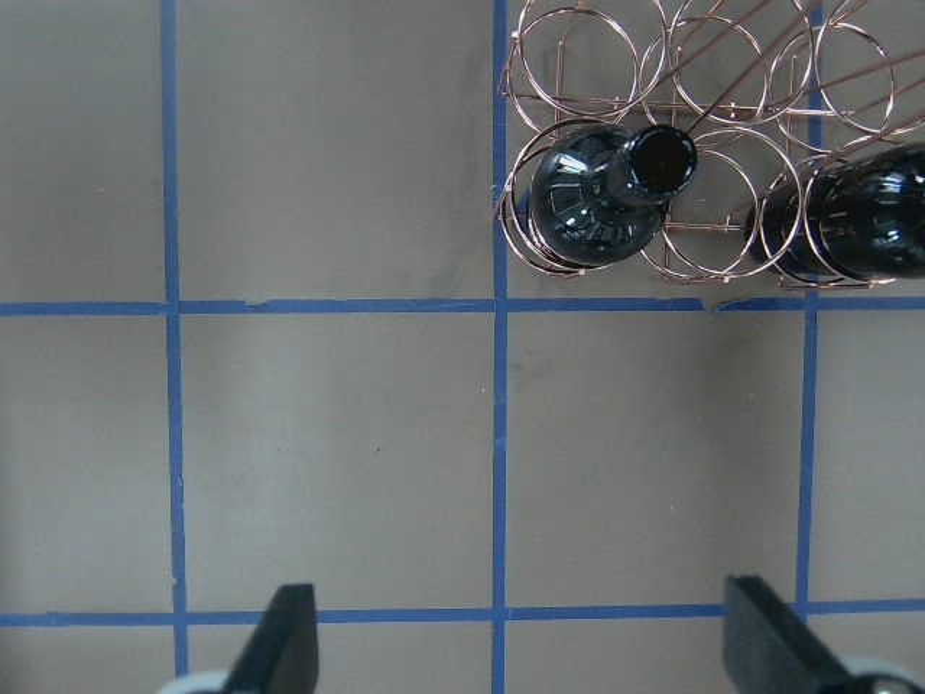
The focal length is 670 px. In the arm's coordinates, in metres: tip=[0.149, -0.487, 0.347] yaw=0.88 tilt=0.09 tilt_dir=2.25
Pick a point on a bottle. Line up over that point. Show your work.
Bottle: at (604, 184)
Where the gripper would land: (476, 419)
Error right in the picture ≈ 0.053 m
Error up in the picture ≈ 0.127 m
Picture right, in the arm's axes = (cos(yaw), sin(yaw)) = (cos(0.88), sin(0.88)) = (0.637, 0.771)
Picture up, in the arm's axes = (-sin(yaw), cos(yaw)) = (-0.771, 0.637)
Move = error right × picture right + error up × picture up = 0.053 × (0.637, 0.771) + 0.127 × (-0.771, 0.637) = (-0.064, 0.122) m
Target = tip + move = (0.149, -0.487) + (-0.064, 0.122) = (0.085, -0.365) m
Distance to move = √((-0.064)² + 0.122²) = 0.138 m
Already lined up (within 0.02 m)? 0.138 ≥ 0.02, so no
